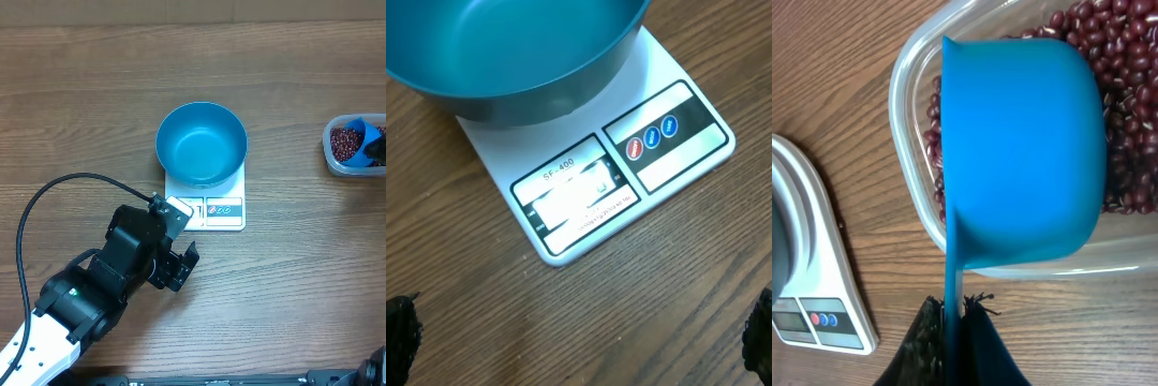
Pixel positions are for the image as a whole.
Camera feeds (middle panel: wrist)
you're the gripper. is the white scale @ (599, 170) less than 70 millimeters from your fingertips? no
